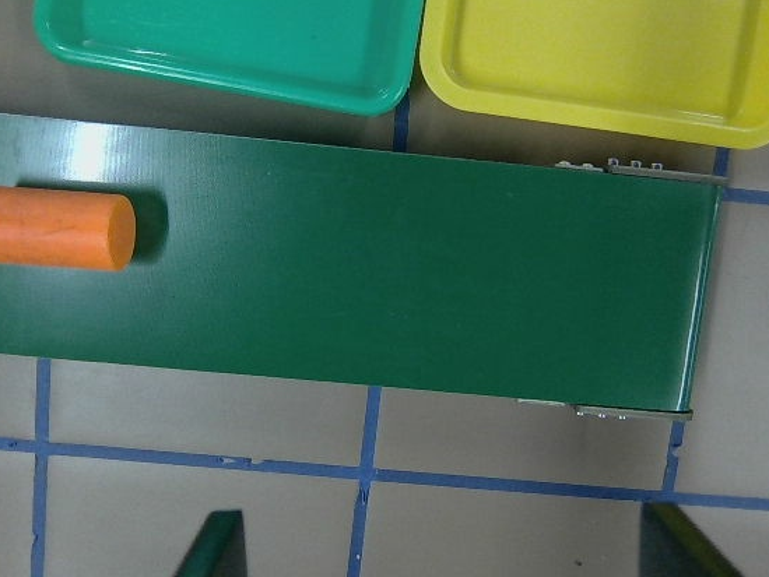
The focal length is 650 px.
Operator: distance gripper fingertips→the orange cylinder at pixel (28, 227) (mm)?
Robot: ~321 millimetres
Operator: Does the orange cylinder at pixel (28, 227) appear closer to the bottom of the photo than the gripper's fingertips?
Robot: no
